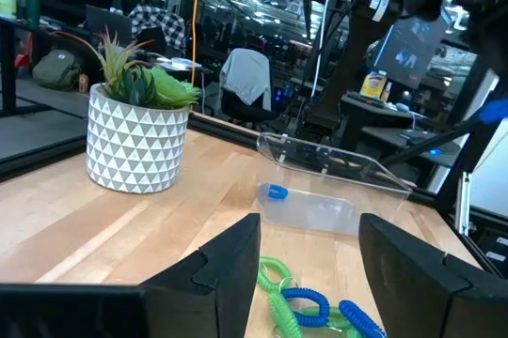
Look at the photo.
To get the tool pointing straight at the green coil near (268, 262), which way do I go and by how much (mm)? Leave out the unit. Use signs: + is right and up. [-21, -174]
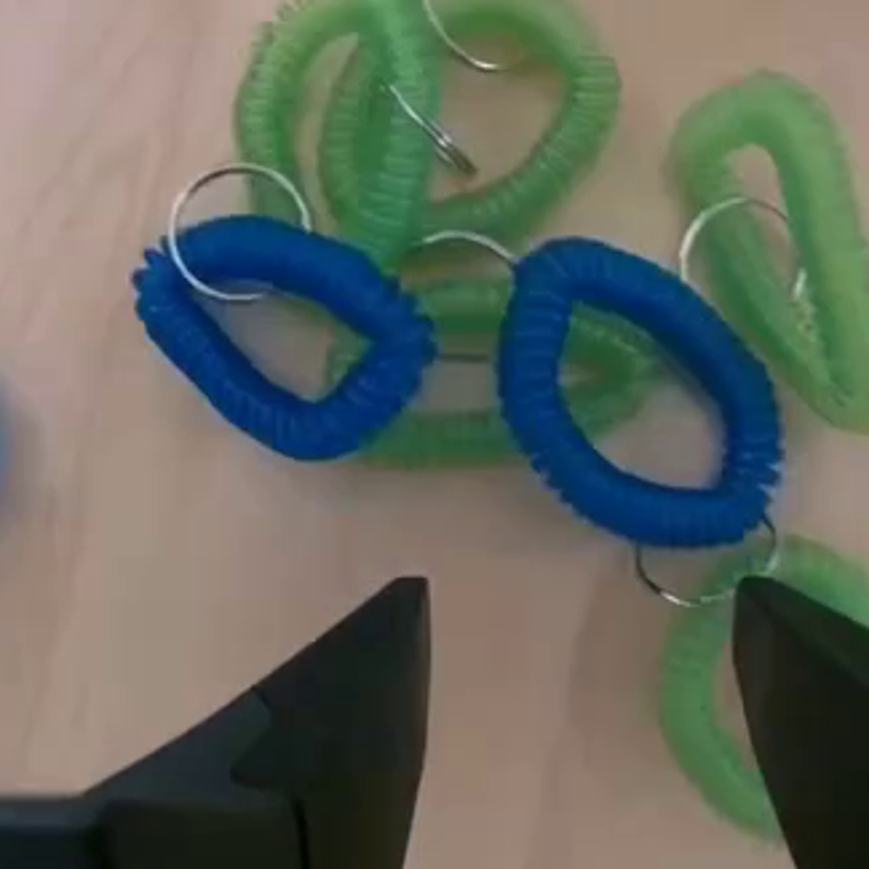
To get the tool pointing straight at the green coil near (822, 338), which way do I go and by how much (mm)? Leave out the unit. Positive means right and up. [47, 27]
